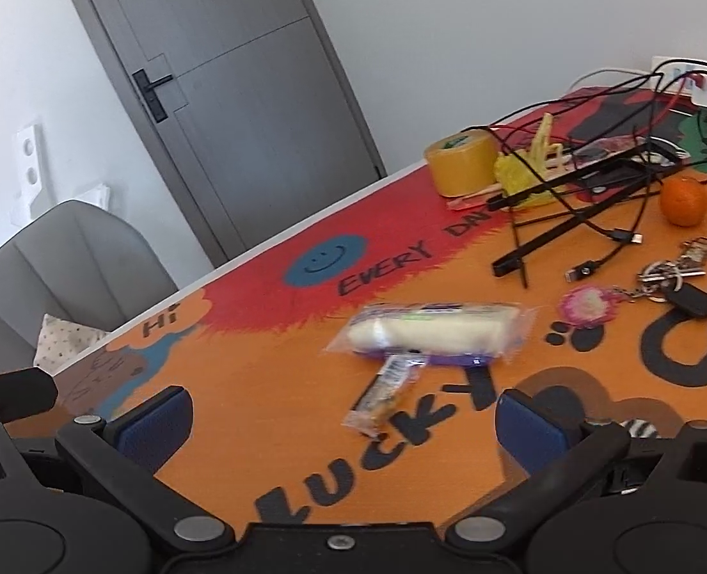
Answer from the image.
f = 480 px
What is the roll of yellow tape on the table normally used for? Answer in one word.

Sticking

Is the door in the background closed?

Yes, it's closed.

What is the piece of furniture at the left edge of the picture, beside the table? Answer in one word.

Chair

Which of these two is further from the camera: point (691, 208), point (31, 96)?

Point (31, 96)

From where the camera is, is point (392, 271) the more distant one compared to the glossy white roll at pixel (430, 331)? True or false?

True

